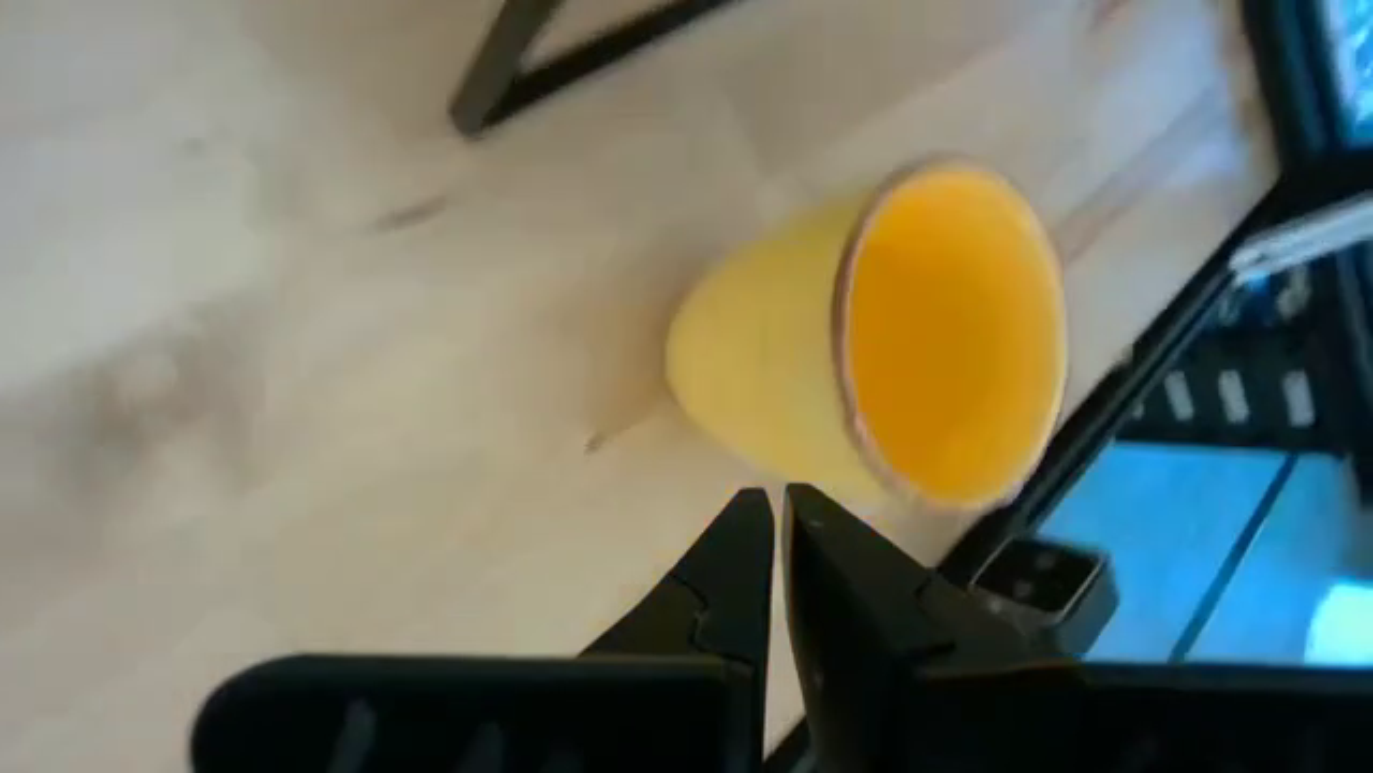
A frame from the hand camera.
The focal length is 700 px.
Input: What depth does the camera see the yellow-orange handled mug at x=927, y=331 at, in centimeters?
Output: About 20.3 cm
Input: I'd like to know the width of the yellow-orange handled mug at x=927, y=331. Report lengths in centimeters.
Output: About 7.4 cm
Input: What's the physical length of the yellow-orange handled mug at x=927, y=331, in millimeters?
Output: About 121 mm
